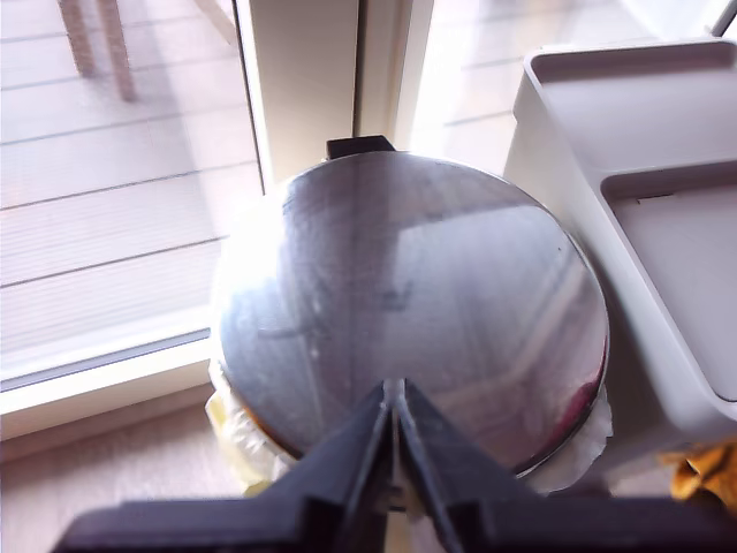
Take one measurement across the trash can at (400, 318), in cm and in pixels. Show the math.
Actual span ≈ 28.6 cm
Edge pixels: (213, 315), (607, 323)
Span in the image = sqrt((607 - 213)^2 + (323 - 315)^2) = 394 px
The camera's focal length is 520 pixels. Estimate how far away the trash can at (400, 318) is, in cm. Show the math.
Distance from the camera = focal length * actual span / span in the image = 520 * 28.6 / 394 = 37.7 cm
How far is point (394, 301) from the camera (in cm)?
38.1
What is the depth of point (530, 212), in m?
0.445
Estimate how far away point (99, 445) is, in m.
0.968
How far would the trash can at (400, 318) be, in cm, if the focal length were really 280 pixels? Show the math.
Distance from the camera = focal length * actual span / span in the image = 280 * 28.6 / 394 = 20.3 cm
